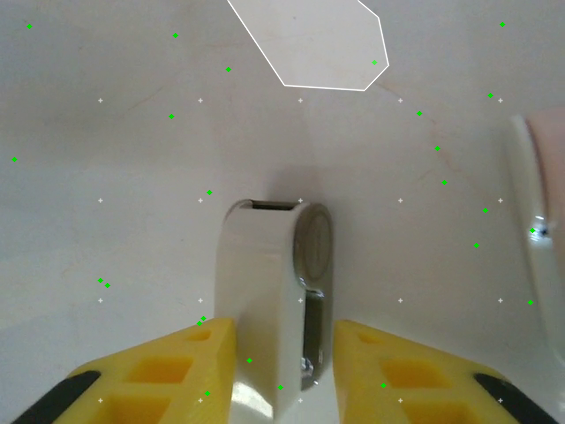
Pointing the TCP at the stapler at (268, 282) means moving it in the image up.
